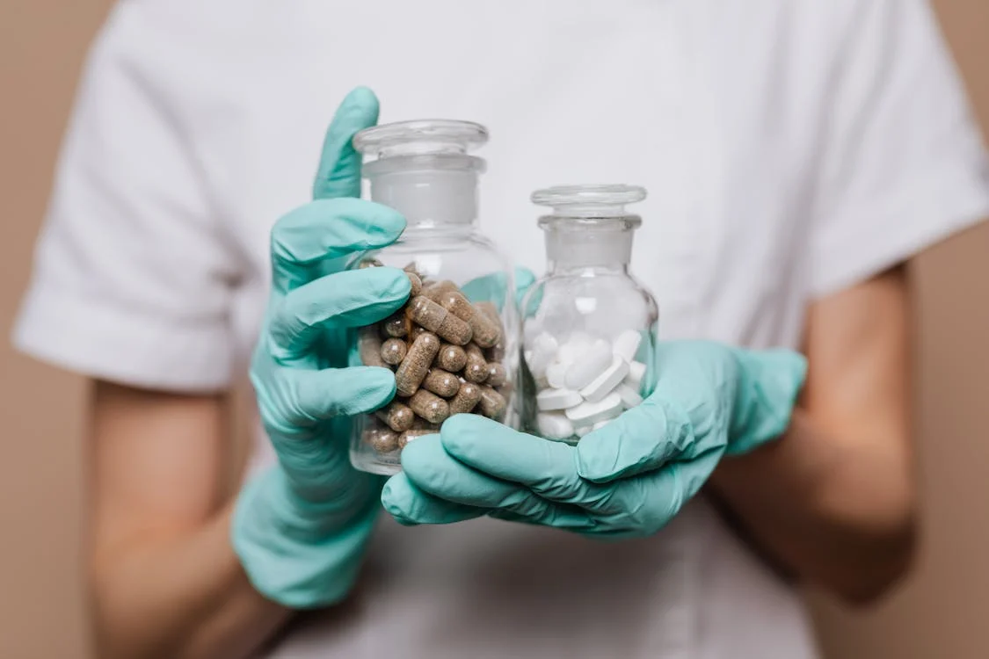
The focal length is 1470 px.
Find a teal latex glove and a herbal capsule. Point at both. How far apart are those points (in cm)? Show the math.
Teal latex glove: pixel (318, 381), depth ~ 52.9 cm
Herbal capsule: pixel (439, 320), depth ~ 50.5 cm
Offset in the image plane ~ 4.9 cm
Depth offset = 52.9 - 50.5 = 2.4 cm
Total distance = sqrt(offset in the image plane**2 + depth offset**2) = sqrt(4.9**2 + 2.4**2) = 5.5 cm
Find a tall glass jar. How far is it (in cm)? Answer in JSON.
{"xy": [442, 298], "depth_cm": 51.4}
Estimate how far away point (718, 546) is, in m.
0.67
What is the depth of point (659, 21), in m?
0.66
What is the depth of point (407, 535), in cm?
66.0
